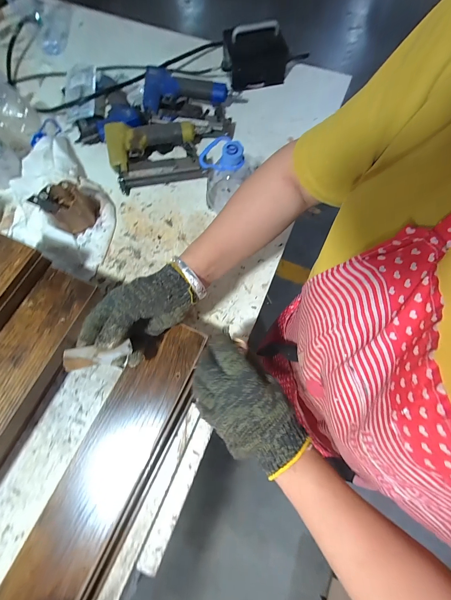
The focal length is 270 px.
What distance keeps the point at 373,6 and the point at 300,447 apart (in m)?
2.664

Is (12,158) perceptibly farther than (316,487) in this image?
Yes

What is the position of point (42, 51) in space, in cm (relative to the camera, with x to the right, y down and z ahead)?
(-46.6, -63.6, 68.1)

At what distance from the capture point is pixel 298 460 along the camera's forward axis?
0.867 ft

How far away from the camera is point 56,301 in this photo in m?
0.387

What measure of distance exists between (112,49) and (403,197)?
1.029 m

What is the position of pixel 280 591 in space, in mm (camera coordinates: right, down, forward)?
(222, 1172, 1072)

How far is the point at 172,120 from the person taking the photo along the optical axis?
56.8 cm

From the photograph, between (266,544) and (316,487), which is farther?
(266,544)

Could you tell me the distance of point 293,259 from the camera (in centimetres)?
127.1

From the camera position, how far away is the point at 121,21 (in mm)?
708

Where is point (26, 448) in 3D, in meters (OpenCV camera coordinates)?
(-0.281, 0.210, 0.377)

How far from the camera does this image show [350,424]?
217 millimetres

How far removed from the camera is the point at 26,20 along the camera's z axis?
64.2 cm

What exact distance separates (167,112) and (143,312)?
1.620ft

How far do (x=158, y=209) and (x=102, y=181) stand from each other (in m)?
0.153

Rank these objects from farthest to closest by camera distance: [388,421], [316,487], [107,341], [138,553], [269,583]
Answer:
1. [269,583]
2. [138,553]
3. [107,341]
4. [316,487]
5. [388,421]

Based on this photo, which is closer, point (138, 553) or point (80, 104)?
point (138, 553)

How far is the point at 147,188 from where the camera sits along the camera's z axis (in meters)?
0.544

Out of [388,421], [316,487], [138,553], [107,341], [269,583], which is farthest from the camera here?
[269,583]

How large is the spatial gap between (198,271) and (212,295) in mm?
141

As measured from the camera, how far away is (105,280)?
1.565 feet

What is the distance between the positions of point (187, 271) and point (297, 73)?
0.600 metres
